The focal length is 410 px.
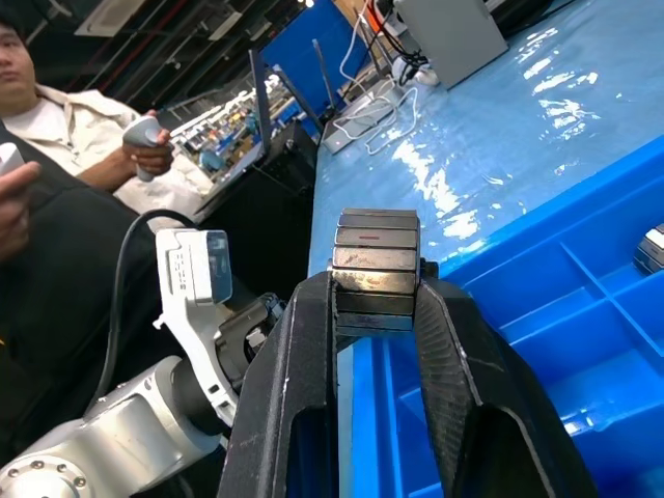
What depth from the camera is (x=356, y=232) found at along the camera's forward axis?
4.12 inches

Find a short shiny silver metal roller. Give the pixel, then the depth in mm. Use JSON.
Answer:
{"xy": [378, 273], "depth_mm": 96}

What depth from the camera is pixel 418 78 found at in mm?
832

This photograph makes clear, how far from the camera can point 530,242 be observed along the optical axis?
0.208 m

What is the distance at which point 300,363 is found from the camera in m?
0.066

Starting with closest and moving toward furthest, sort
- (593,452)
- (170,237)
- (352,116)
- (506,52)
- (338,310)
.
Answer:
1. (338,310)
2. (593,452)
3. (170,237)
4. (506,52)
5. (352,116)

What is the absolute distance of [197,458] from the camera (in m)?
0.217

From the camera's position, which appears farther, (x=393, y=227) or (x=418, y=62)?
(x=418, y=62)

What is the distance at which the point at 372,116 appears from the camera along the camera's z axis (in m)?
0.874

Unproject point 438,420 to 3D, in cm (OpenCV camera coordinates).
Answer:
(2.0, 3.0, 7.2)

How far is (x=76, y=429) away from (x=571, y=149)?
1.303ft

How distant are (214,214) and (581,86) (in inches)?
30.05

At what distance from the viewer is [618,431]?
0.139 m

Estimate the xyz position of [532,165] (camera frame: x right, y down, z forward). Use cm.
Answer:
(17.9, -7.6, 35.5)

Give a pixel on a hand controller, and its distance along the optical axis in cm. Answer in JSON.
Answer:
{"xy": [144, 136], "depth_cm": 81.3}

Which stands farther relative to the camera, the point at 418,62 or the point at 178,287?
the point at 418,62

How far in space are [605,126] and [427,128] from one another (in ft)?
1.051

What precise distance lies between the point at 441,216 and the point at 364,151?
414mm

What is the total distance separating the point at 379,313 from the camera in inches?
3.93
